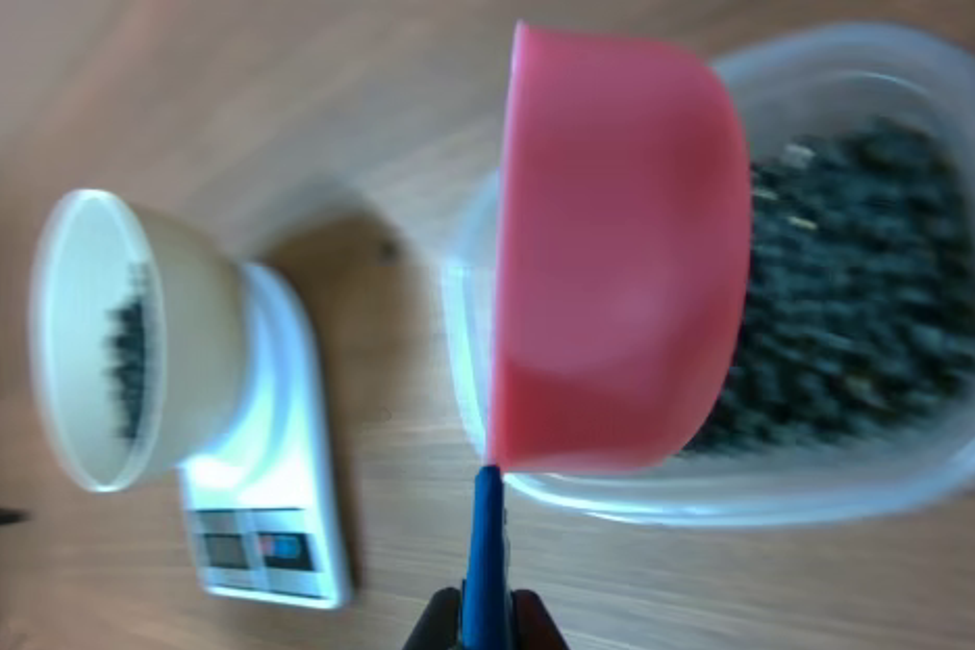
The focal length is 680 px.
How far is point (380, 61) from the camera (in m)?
0.37
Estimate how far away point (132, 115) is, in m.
0.56
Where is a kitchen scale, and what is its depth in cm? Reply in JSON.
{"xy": [257, 480], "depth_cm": 41.6}
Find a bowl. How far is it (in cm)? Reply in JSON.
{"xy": [117, 251], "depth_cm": 40.9}
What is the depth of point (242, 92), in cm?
45.5
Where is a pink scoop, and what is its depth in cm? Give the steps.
Position in the image: (628, 165)
Opposite edges: (500, 246), (745, 259)
Span in the image = sqrt((745 - 500)^2 + (259 - 246)^2) = 245 px
Real span ≈ 3.6 cm
Depth = focal length * real span / span in the image = 680 * 3.6 / 245 = 10.0 cm
